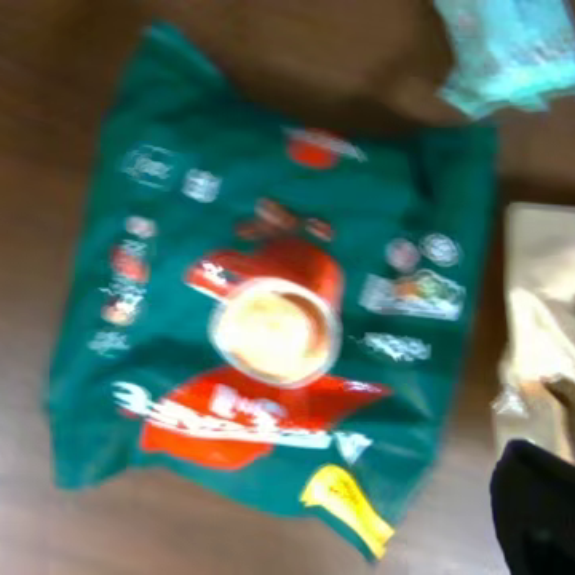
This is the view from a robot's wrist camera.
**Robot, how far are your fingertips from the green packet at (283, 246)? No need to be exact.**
15 cm

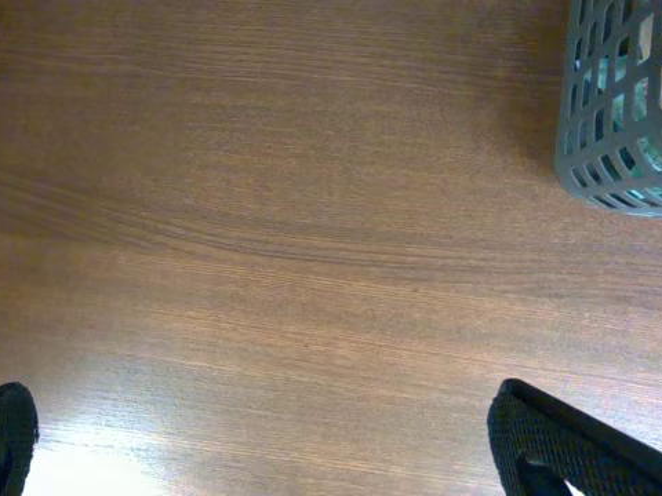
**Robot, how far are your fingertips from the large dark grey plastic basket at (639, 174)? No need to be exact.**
28 cm

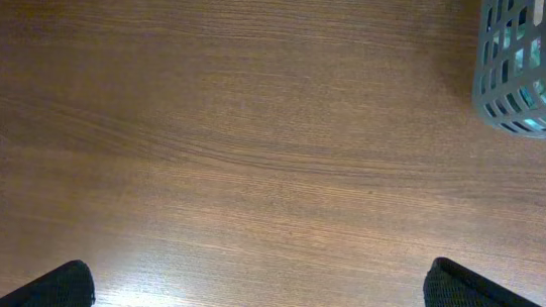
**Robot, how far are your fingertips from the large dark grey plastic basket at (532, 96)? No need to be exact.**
27 cm

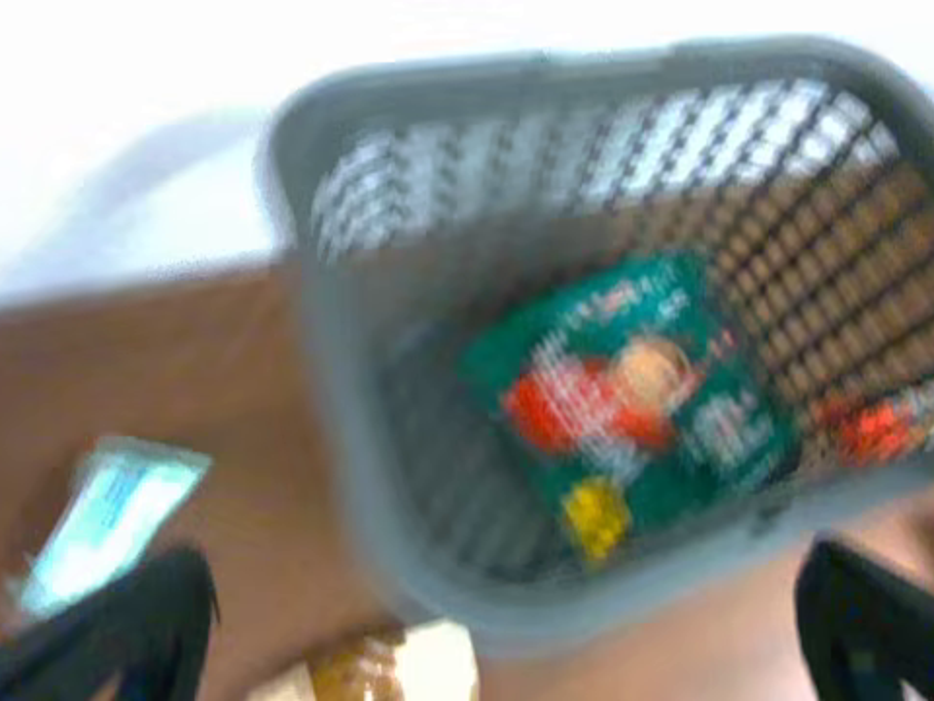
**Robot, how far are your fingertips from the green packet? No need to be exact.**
44 cm

